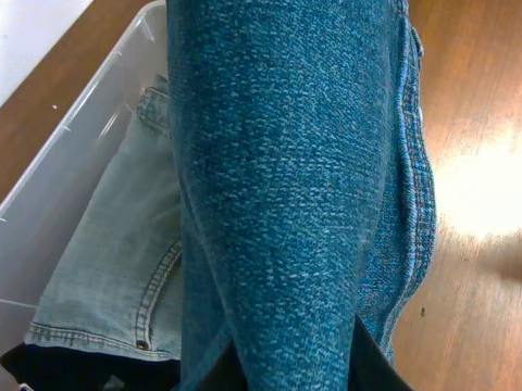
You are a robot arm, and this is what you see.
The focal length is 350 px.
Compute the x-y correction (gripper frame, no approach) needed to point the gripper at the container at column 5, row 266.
It's 22.3 centimetres left and 9.0 centimetres down.

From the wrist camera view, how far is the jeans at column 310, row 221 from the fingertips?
It's 3.6 centimetres.

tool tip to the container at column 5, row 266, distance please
Looks like 27.8 centimetres.

